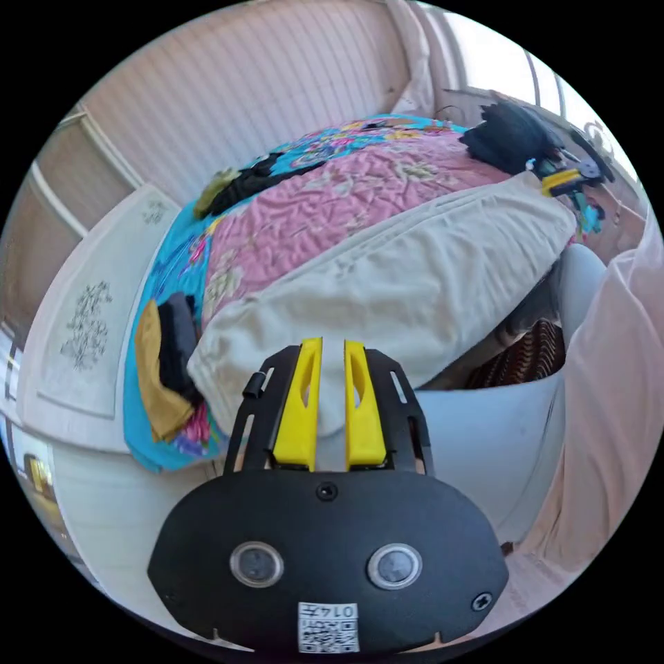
(1) If you stretched a string from the pink quilt at <346, 194> straight to the beige pants at <387, 283>, how long would it be? Don't use digits.
Solution: fifty centimetres
(2) Of the two, the surface at <449, 296> and the pink quilt at <346, 194>, which one is farther back?
Solution: the pink quilt at <346, 194>
(3) Looking at this photo, what's the depth of the beige pants at <387, 283>? Don't use digits.
Solution: thirty-seven centimetres
(4) camera to the surface at <203, 204> longer than camera to the surface at <299, 306>?
Solution: yes
